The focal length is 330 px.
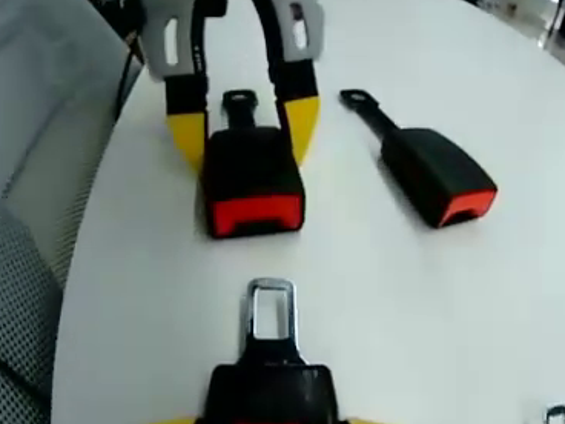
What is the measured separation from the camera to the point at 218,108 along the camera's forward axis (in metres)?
0.260

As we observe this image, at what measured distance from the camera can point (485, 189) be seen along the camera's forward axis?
6.59 inches

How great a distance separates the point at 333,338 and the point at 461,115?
264 mm

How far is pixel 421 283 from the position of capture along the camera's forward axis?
0.159 metres

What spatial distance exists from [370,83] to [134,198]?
245 millimetres

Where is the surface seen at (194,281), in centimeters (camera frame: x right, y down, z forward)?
(-4.4, 3.4, 15.5)

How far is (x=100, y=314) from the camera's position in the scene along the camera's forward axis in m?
0.141

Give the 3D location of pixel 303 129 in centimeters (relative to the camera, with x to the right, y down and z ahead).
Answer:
(1.2, -4.8, 18.5)

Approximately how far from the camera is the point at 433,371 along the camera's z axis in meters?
0.128

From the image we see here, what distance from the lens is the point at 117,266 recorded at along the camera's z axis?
6.28 inches

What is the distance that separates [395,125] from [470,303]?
145 millimetres

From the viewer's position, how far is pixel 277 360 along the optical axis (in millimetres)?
123

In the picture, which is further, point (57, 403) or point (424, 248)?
point (424, 248)

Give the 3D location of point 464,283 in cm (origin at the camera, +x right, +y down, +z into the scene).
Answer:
(10.3, 3.5, 16.0)

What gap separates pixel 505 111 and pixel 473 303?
291 mm

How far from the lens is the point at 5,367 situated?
0.108 metres

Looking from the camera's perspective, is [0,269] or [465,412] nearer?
[465,412]

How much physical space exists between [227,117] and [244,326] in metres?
0.165

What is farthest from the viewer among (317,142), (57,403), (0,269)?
(317,142)

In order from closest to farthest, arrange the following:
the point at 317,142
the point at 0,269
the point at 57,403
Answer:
the point at 57,403 < the point at 0,269 < the point at 317,142

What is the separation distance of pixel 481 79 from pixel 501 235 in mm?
309

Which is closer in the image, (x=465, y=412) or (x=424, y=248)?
(x=465, y=412)

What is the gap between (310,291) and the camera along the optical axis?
0.505 feet
